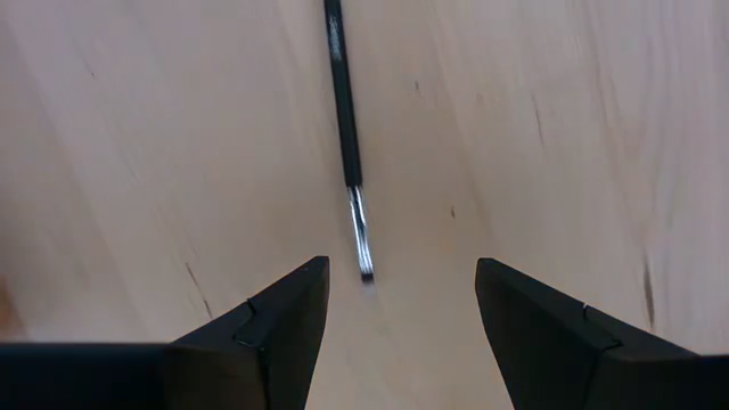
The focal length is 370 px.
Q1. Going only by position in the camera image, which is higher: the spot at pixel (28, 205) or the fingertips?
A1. the spot at pixel (28, 205)

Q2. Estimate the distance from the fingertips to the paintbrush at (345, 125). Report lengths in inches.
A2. 2.2 in

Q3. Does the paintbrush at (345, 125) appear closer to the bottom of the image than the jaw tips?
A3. no

